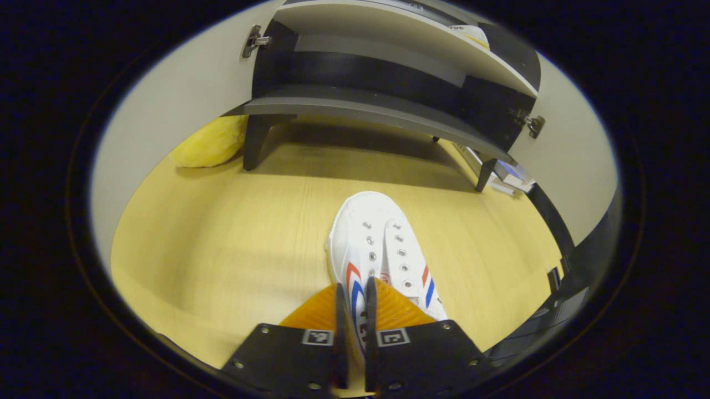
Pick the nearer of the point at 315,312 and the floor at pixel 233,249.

point at 315,312

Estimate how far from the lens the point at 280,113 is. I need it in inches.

6.8

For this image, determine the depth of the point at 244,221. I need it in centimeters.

19.1

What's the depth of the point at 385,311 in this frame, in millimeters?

90

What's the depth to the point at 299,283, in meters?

0.157

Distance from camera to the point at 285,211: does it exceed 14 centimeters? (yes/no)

Yes

